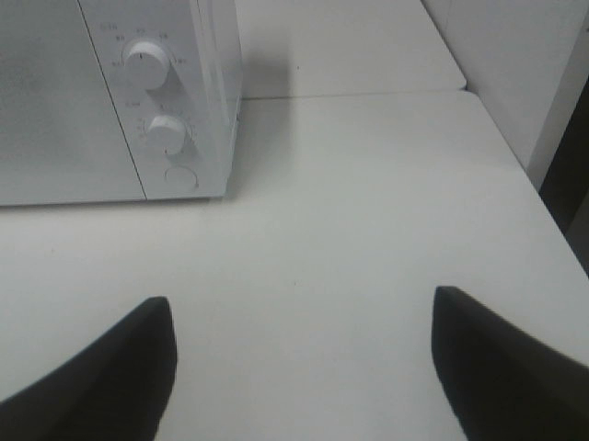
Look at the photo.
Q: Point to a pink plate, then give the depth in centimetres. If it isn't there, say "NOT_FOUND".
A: NOT_FOUND
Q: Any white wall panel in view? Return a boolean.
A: true
